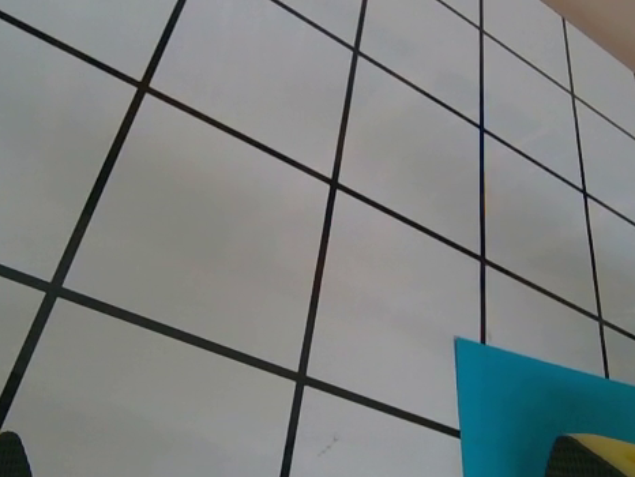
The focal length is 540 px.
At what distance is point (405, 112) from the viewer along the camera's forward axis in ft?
1.06

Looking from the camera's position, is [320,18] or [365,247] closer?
[365,247]

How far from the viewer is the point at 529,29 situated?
1.499 feet

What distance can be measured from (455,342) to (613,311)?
15.0cm

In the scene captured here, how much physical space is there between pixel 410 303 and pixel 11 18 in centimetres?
21.3

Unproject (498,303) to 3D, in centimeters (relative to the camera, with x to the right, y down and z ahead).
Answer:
(9.8, 3.5, 29.8)

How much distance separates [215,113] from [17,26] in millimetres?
87

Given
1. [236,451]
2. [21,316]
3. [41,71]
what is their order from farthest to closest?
[41,71] → [236,451] → [21,316]

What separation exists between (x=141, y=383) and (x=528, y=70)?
377mm

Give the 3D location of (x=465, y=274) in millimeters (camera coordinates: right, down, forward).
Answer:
(79, 20, 294)

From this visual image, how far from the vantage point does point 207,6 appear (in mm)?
273

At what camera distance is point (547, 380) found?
29.5 centimetres

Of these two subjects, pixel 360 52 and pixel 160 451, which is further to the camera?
pixel 360 52

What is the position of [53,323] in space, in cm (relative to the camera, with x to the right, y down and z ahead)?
(-8.8, 2.8, 17.3)

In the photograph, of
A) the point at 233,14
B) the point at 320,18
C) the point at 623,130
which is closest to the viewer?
the point at 233,14

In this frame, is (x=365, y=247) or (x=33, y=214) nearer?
(x=33, y=214)

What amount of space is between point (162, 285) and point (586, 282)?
0.904 ft

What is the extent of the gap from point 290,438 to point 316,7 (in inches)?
9.50

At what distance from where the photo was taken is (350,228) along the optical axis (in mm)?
263

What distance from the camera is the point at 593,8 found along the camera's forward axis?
20.16 inches

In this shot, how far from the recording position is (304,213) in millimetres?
251

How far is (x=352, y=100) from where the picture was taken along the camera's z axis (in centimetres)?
30.3

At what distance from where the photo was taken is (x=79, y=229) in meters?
0.19
